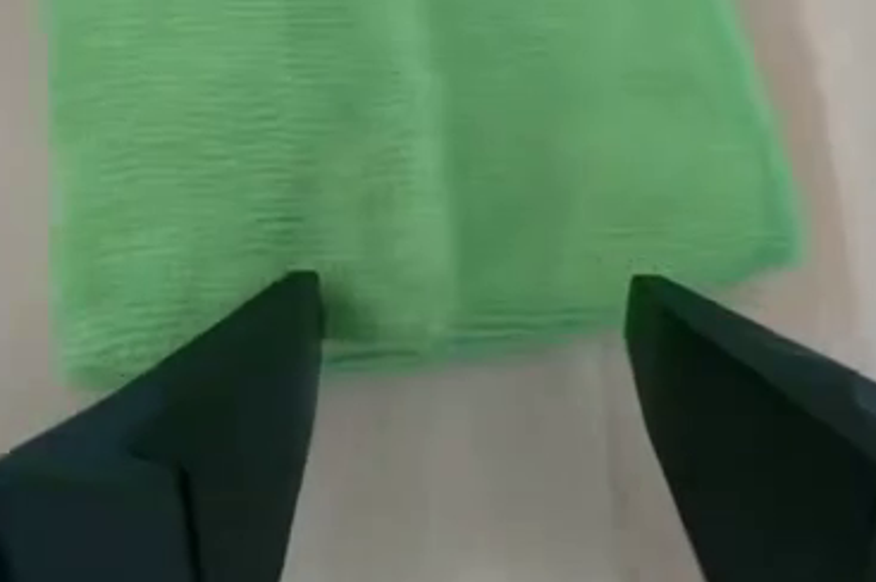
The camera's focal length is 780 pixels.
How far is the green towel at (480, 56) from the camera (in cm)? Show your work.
True size ≈ 12.1 cm
Edges: (52, 76), (744, 45)
Apparent size = √((744 - 52)² + (76 - 45)²) = 693 px
Distance = focal length × true size / apparent size = 780 × 12.1 / 693 = 13.6 cm
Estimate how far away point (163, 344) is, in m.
0.115
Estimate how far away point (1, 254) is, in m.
0.131
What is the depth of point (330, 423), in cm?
12.9
